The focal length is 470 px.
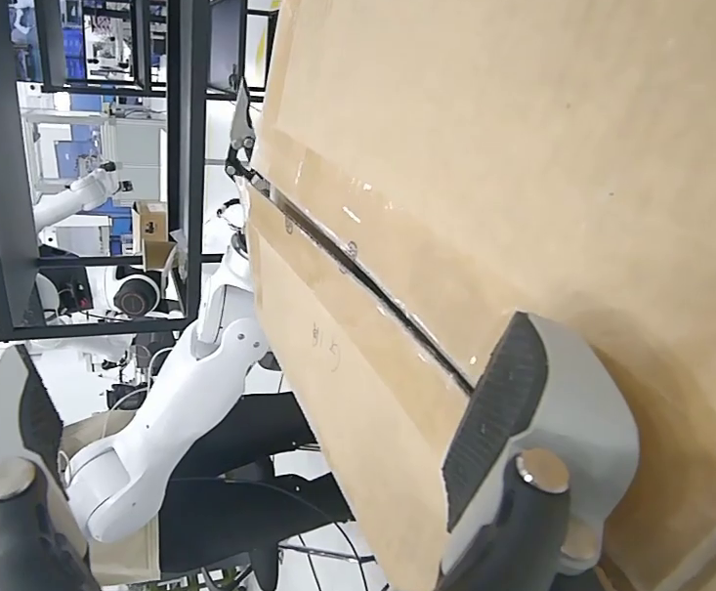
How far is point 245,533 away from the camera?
39.45 inches

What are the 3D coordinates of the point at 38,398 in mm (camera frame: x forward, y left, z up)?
(92, 67, -22)

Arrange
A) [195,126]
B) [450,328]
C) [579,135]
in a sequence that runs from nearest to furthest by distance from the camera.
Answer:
[579,135] < [450,328] < [195,126]

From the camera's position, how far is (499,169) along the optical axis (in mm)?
124

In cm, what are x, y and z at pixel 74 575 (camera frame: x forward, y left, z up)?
(6.1, 3.8, -3.9)

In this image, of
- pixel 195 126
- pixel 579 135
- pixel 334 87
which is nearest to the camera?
pixel 579 135

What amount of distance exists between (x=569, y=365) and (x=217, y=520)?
1.04m

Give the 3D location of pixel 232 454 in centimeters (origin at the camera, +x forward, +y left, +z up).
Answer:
(108.0, 28.5, -36.5)

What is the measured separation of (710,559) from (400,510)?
0.334 ft

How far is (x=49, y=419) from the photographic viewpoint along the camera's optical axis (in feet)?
0.30

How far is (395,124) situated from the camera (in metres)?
0.17

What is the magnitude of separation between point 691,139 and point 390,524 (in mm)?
150

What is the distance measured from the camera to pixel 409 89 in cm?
15.6

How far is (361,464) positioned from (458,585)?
0.439 ft

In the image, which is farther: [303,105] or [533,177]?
[303,105]

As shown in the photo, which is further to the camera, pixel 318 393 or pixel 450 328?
pixel 318 393

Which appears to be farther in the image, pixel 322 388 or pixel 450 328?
pixel 322 388

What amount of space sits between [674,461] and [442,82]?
0.11 meters

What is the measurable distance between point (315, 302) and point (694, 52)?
179mm

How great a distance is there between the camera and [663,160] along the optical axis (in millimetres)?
87

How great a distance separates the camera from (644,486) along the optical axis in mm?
90

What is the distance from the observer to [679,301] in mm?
86

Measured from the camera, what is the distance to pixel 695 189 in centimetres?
8.2
